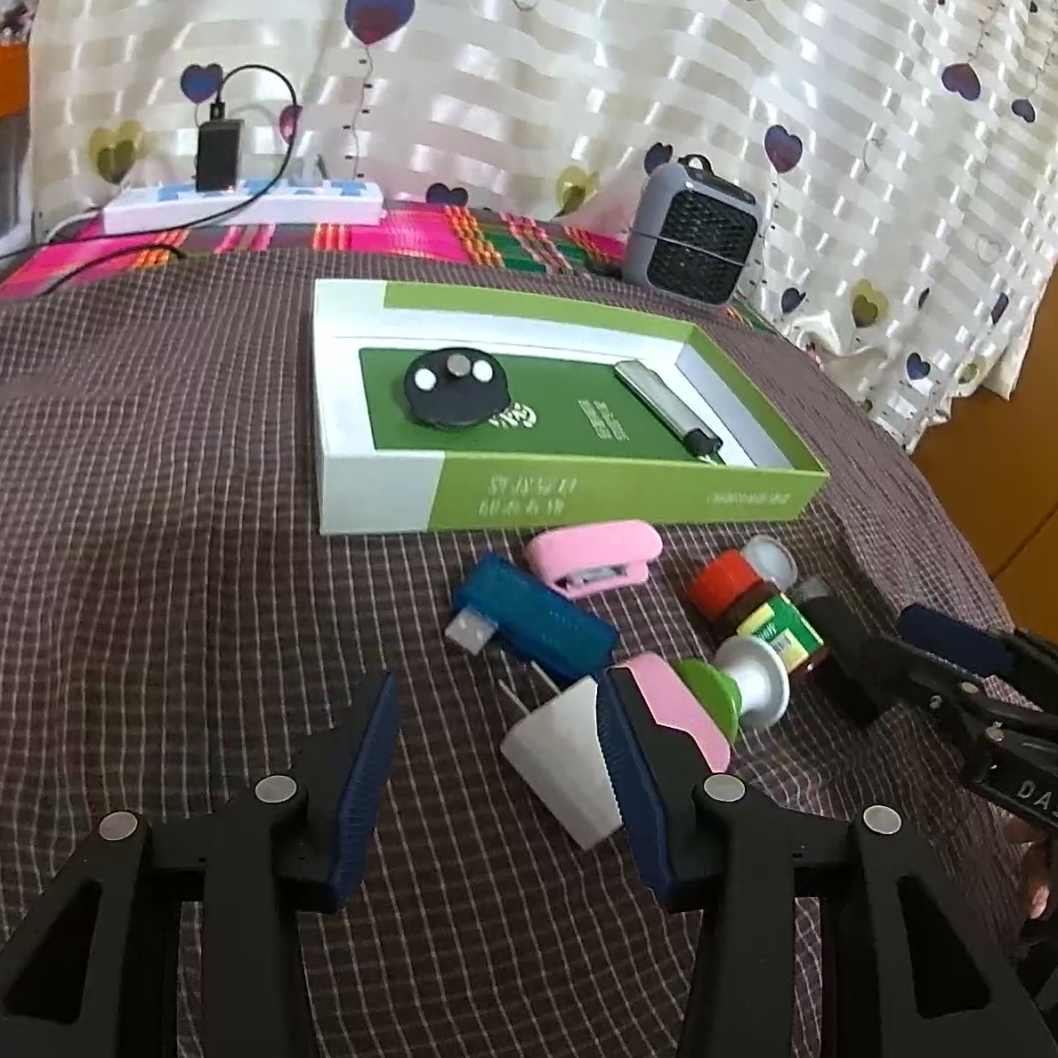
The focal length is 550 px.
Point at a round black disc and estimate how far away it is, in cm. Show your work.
Pixel: (448, 385)
Endpoints: (403, 392), (507, 384)
Apparent size = sqrt((507 - 403)^2 + (392 - 384)^2) = 104 px
True size ≈ 4.6 cm
Depth = focal length * true size / apparent size = 550 * 4.6 / 104 = 24.3 cm
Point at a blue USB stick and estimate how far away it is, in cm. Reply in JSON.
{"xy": [532, 623], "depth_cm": 16.8}
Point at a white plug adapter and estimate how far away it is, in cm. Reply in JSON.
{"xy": [563, 765], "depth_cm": 13.5}
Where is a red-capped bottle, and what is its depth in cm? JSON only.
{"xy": [761, 618], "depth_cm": 17.8}
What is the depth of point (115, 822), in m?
0.06
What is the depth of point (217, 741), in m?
0.13
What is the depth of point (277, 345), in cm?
25.7
